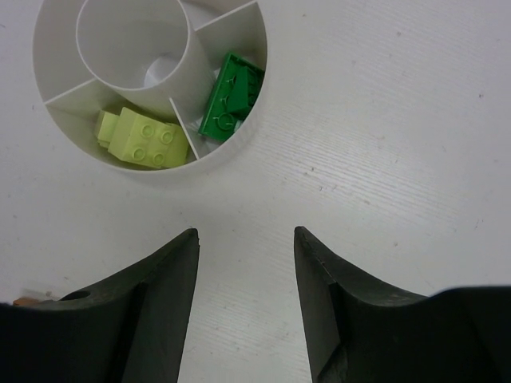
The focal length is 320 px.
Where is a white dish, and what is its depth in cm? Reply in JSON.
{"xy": [200, 163], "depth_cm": 19.3}
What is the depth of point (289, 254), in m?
0.286
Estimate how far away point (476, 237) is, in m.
0.283
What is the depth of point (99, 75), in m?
0.170
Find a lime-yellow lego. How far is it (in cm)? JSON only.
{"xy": [144, 137], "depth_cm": 20.2}
